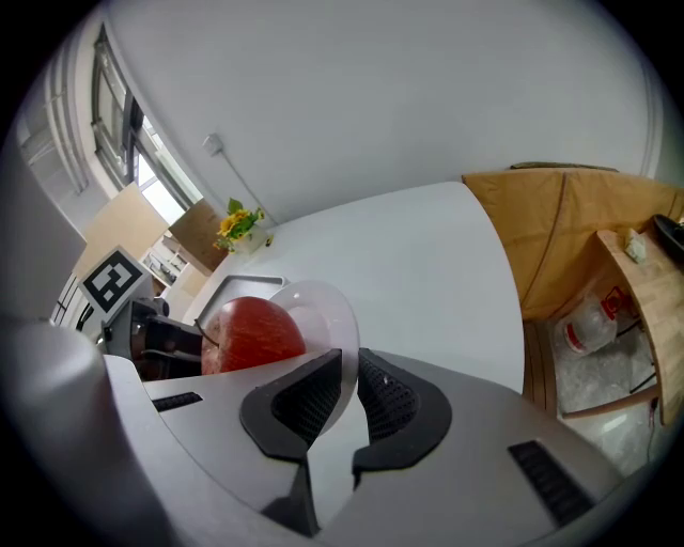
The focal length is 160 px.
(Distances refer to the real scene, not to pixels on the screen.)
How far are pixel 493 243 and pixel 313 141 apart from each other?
59.1 cm

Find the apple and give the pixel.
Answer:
[251, 334]

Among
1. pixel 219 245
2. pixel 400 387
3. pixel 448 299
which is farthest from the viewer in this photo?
pixel 219 245

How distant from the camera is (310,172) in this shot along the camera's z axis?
1.830 feet

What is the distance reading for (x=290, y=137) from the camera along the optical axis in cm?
45.9

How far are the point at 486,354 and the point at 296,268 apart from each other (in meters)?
0.352

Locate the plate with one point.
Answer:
[322,311]

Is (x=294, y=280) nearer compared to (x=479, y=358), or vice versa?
(x=479, y=358)

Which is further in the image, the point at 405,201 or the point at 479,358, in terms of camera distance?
the point at 405,201

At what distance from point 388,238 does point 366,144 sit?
0.383m

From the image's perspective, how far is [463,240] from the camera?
0.657ft

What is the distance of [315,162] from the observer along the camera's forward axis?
0.522 m

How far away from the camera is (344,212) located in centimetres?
44.1

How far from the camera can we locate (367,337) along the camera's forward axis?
17.9cm

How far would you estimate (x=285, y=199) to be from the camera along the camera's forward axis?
2.246ft

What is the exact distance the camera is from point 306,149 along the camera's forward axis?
0.486m

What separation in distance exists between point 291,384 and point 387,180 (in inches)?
23.73

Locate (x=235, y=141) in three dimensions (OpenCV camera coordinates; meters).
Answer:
(-0.476, -0.546, 0.487)

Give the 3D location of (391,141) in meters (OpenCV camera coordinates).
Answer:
(0.135, -0.399, 0.410)
